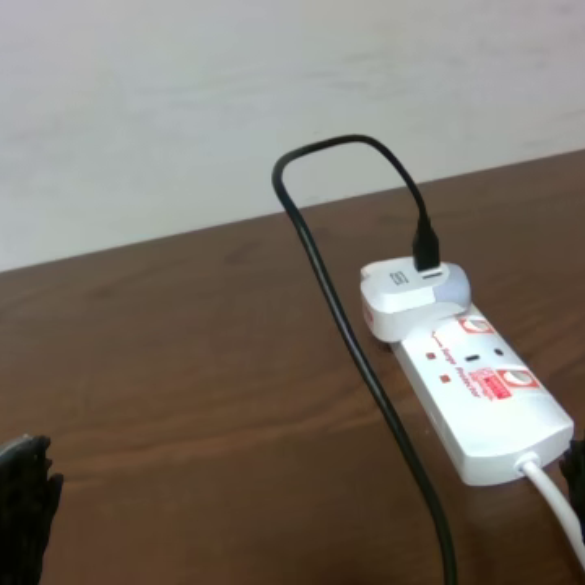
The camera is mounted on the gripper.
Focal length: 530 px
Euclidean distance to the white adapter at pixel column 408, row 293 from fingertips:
10.0 inches
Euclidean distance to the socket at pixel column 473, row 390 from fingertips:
8.8 inches
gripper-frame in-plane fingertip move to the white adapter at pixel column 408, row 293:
2.7 inches to the right / 2.8 inches down
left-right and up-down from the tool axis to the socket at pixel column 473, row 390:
3.8 inches to the right / 4.0 inches down
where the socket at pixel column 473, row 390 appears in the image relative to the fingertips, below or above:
above
